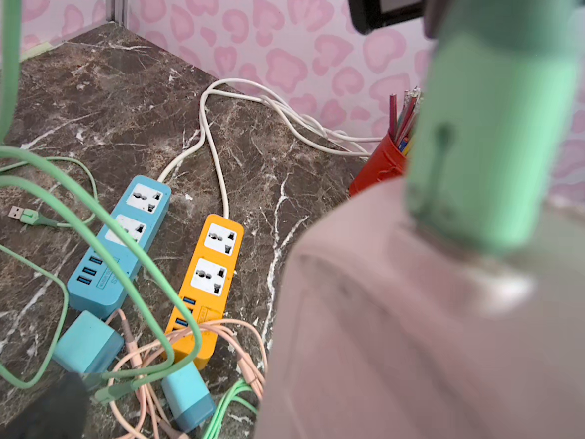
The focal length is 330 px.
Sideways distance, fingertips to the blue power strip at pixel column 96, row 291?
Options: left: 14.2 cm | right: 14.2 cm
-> left: 14.2 cm
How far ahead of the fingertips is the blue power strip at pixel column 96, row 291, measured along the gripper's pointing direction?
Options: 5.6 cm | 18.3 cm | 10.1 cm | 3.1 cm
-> 18.3 cm
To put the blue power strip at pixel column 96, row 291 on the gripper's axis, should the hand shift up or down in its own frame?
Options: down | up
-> down
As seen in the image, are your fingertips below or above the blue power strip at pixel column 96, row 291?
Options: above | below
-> below
